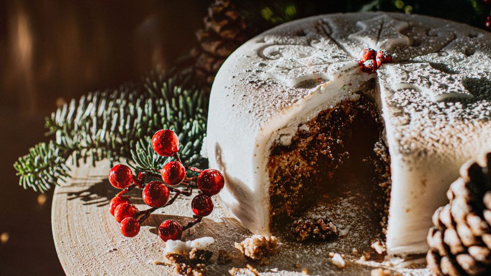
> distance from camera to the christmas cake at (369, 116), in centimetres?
37.2 cm.
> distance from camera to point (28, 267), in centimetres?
42.1 cm.
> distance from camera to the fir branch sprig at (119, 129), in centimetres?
39.5 cm.
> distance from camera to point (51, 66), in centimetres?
50.5 cm.
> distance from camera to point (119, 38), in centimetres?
49.8 cm.
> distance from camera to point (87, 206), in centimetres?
37.2 cm.
